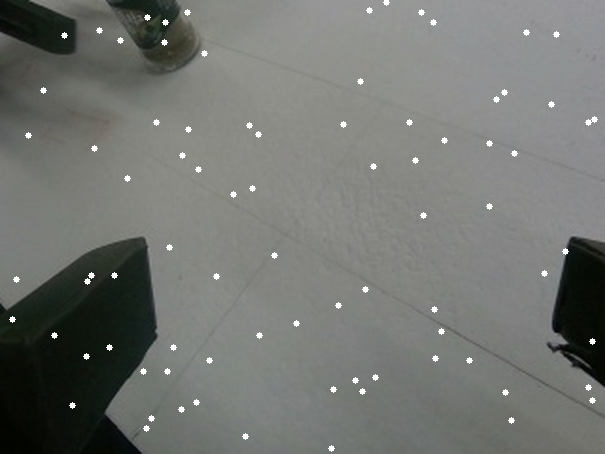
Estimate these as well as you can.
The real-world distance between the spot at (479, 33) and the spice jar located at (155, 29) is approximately 0.193 m.
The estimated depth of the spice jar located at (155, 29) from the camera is 0.253 m.
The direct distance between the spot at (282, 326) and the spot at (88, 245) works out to 0.120 m.
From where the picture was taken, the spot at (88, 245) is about 0.223 m away.
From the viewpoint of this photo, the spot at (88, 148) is 0.259 m away.
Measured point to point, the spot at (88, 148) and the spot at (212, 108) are 0.083 m apart.
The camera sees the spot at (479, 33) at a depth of 0.234 m.
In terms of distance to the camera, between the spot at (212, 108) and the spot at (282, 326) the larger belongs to the spot at (212, 108).
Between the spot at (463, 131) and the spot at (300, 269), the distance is 0.108 m.
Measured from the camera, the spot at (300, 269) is 0.189 m away.
